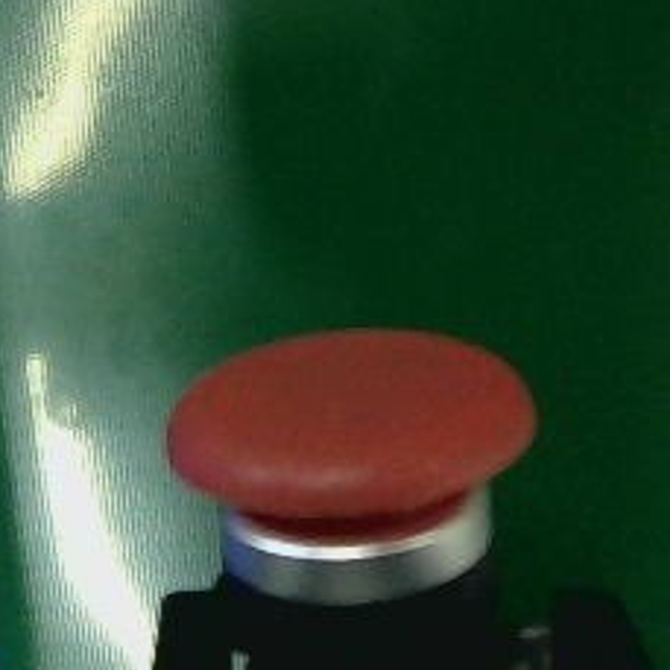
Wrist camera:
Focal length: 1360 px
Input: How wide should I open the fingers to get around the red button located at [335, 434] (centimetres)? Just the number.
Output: 3.9
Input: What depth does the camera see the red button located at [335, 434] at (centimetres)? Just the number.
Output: 13.9
